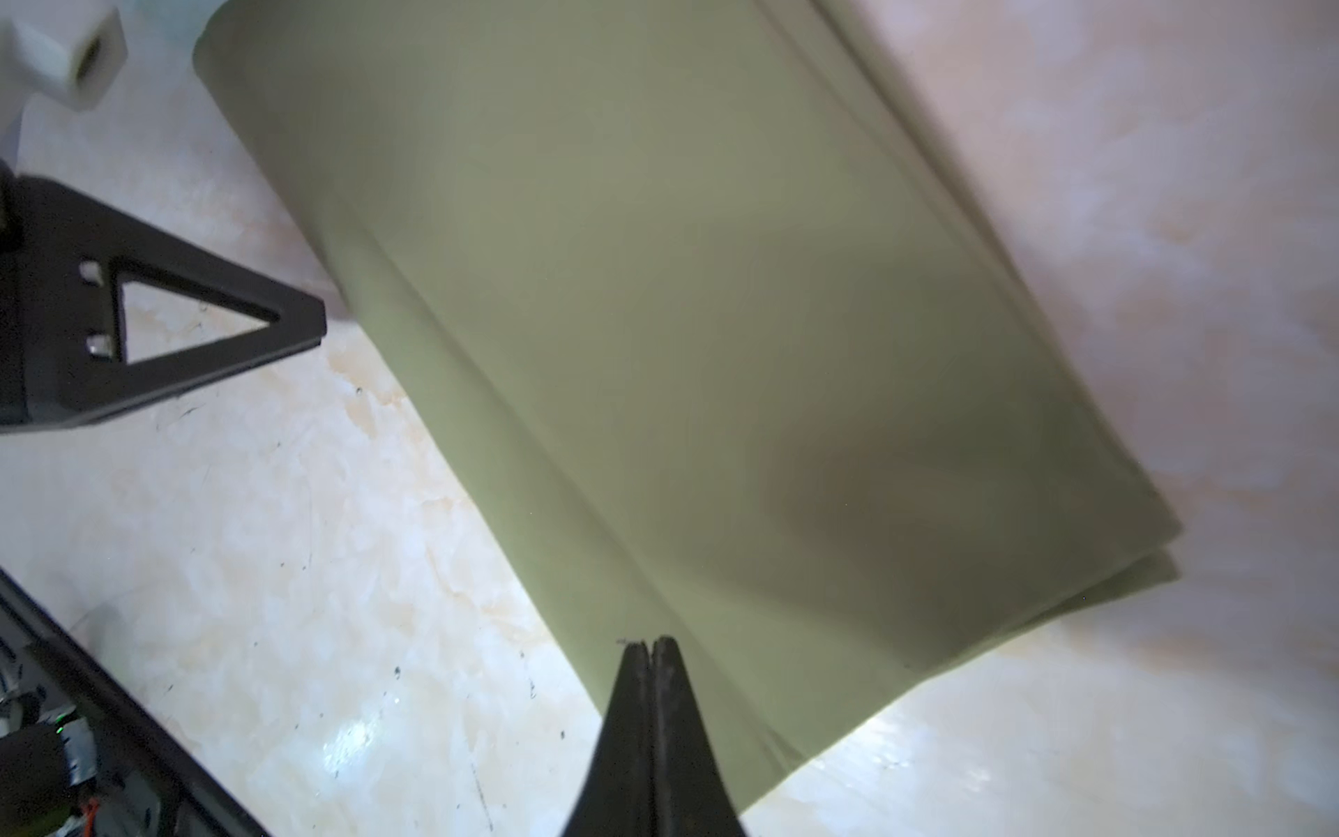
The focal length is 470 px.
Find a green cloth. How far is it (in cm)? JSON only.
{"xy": [699, 315], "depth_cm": 15.7}
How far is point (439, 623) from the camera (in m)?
0.209
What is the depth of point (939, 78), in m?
0.139
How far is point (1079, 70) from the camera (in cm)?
12.8
